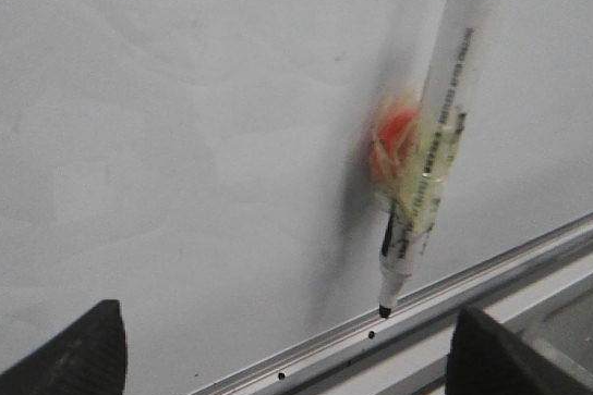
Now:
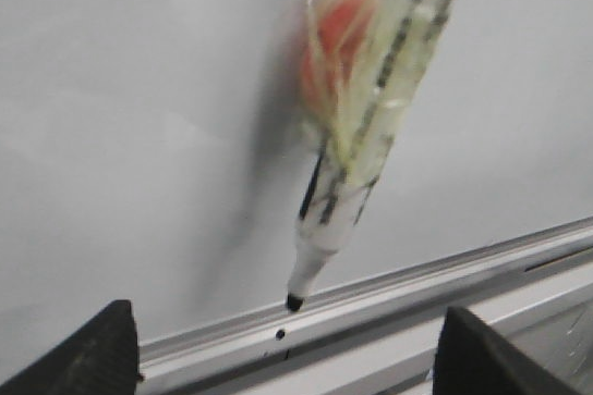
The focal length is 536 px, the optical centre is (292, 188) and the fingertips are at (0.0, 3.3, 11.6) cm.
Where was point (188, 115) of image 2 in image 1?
[296, 203]
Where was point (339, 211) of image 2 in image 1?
[410, 249]
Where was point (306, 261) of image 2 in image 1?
[391, 284]
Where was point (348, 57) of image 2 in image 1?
[403, 155]
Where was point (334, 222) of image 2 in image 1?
[408, 256]
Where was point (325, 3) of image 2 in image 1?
[382, 124]
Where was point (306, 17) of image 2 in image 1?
[371, 133]
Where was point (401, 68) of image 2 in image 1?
[439, 159]
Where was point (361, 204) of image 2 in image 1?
[424, 242]
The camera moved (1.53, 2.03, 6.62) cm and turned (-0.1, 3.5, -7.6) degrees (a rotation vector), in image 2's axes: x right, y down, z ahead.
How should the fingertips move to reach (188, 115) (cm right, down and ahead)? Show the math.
In image 1: (296, 203)
Lens distortion: small
Without the rotation = (296, 203) rotated by (0.1, -3.5, 7.6) degrees = (261, 200)
Parallax in y = 200 - 115 = 85 px
Pixels from centre = 200 - 188 = 12 px
Depth = (focal length · move down - pixels from centre · move ahead) / parallax = (536 · 2.03 - 12 · 6.62) / 85 = (1088.08 - 79.44) / 85 = 1008.64 / 85 = 11.9 cm
Right of the camera = (x - centre x) · depth / focal length = (188 - 292) · 11.9 / 536 = -2.3 cm
Down from the camera = (y - centre y) · depth / focal length = (115 - 188) · 11.9 / 536 = -1.6 cm
Offset = (right, down, depth) - fingertips = (-2.3, -1.6, 11.9) - (0.0, 3.3, 11.6) = (-2.3, -4.9, 0.3) cm
Between the fingers? no
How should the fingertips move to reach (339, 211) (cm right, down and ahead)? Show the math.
In image 1: (410, 249)
Lens distortion: small
Without the rotation = (410, 249) rotated by (0.1, -3.5, 7.6) degrees = (367, 260)
Parallax in y = 260 - 211 = 49 px
Pixels from centre = 260 - 188 = 72 px
Depth = (focal length · move down - pixels from centre · move ahead) / parallax = (536 · 2.03 - 72 · 6.62) / 49 = (1088.08 - 476.64) / 49 = 611.44 / 49 = 12.5 cm
Right of the camera = (x - centre x) · depth / focal length = (339 - 292) · 12.5 / 536 = 1.1 cm
Down from the camera = (y - centre y) · depth / focal length = (211 - 188) · 12.5 / 536 = 0.5 cm
Offset = (right, down, depth) - fingertips = (1.1, 0.5, 12.5) - (0.0, 3.3, 11.6) = (1.1, -2.8, 0.9) cm
Between the fingers? no
